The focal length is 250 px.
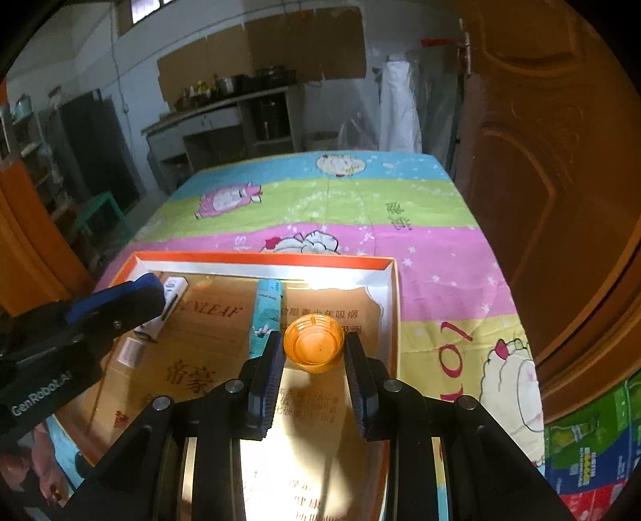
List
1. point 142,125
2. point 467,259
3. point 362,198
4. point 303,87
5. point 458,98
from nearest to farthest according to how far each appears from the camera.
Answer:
1. point 467,259
2. point 362,198
3. point 458,98
4. point 303,87
5. point 142,125

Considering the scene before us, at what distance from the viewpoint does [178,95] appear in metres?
1.538

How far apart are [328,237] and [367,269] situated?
0.083 meters

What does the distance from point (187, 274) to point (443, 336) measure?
0.859 ft

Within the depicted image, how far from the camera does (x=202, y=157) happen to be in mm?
1633

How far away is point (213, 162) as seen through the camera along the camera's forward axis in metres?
1.672

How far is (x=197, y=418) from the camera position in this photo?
0.064 meters

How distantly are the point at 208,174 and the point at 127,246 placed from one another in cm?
24.3

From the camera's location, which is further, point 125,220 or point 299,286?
point 125,220

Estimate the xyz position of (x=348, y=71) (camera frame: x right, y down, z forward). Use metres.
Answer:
(0.250, -1.552, 1.411)

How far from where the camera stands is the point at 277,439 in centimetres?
13.3

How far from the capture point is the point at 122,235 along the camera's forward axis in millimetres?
1500

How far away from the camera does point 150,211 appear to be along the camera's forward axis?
74.31 inches

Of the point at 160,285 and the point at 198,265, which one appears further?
the point at 198,265

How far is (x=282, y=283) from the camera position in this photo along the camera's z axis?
223 millimetres

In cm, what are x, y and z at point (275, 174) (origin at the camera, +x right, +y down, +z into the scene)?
(-7.1, -17.6, 40.7)

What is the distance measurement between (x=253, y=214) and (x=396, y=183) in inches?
8.43

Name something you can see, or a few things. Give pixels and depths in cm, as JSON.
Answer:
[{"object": "round orange plastic cap", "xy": [313, 345], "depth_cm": 11.9}]
